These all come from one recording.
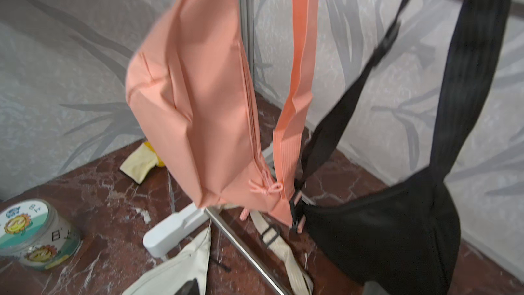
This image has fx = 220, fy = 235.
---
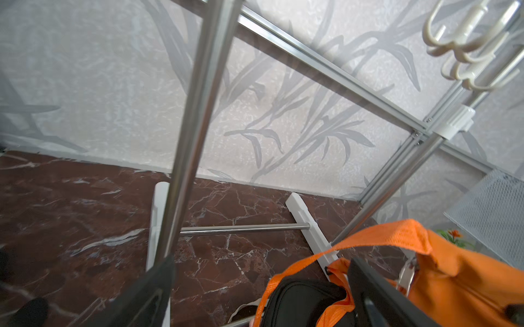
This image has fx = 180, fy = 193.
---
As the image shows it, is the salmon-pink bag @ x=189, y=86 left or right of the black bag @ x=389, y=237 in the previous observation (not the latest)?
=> left
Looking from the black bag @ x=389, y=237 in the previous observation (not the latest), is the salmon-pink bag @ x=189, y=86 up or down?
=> up
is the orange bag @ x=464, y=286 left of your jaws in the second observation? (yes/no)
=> no
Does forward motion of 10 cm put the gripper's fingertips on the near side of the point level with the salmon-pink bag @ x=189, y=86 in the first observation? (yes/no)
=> yes
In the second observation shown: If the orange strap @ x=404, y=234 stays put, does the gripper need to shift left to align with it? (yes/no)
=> no
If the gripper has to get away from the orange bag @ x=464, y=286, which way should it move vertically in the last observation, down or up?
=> up
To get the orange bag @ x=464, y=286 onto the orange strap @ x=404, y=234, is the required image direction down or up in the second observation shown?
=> up
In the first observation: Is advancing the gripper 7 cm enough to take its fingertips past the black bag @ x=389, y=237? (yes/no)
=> no
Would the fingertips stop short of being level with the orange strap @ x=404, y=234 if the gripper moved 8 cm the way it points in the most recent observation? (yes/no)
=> no
